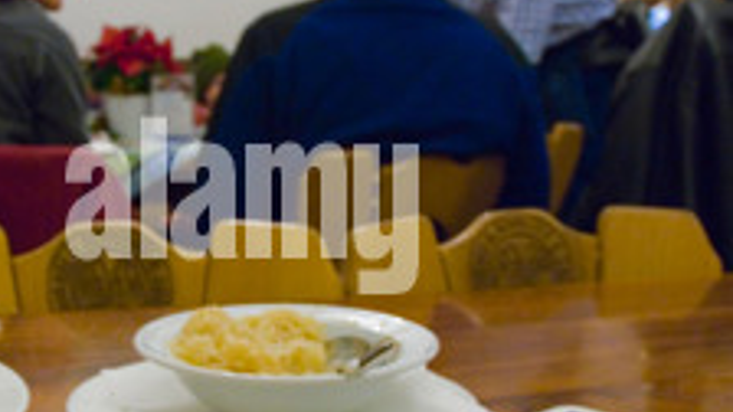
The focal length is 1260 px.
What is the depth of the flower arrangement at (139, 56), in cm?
360.7
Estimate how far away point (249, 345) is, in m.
0.913
